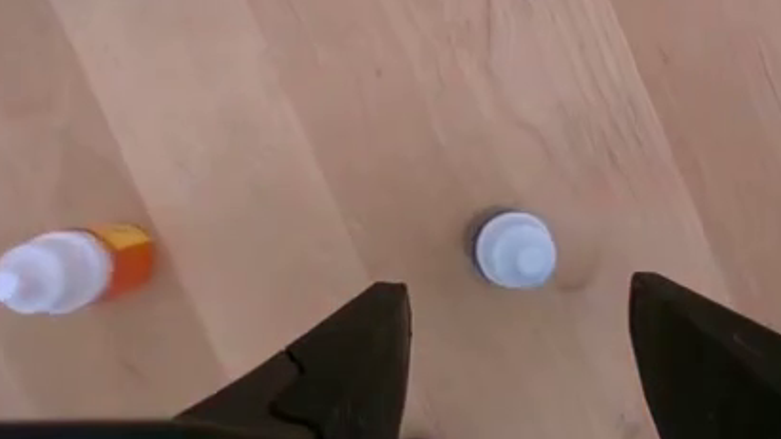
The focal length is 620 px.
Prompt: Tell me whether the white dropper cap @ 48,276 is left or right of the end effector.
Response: left

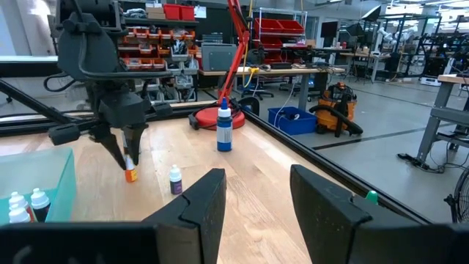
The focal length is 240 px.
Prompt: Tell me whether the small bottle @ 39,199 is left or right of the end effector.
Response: left

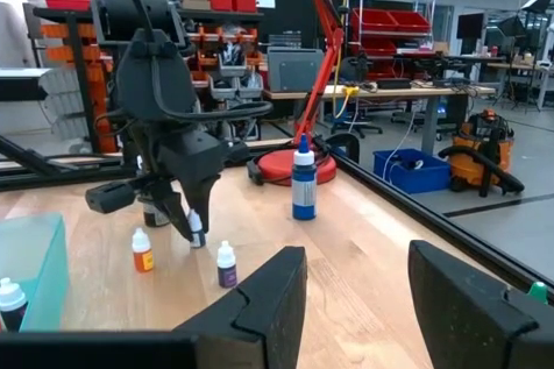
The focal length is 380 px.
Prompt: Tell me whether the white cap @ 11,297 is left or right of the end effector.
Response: left

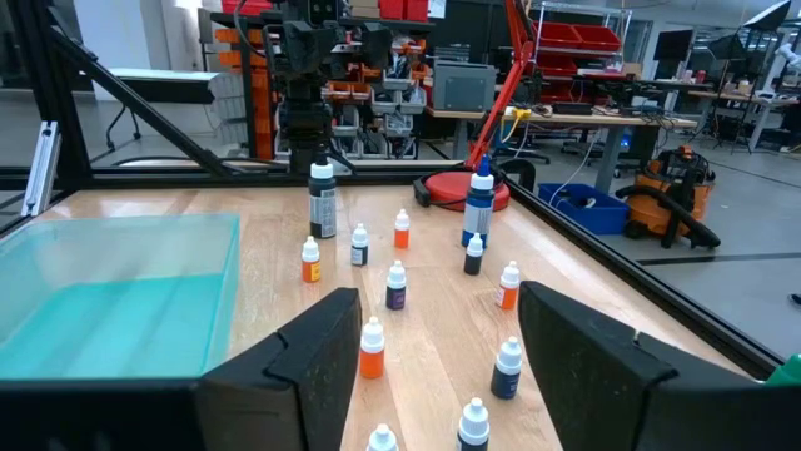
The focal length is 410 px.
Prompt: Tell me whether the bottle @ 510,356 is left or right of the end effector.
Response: right

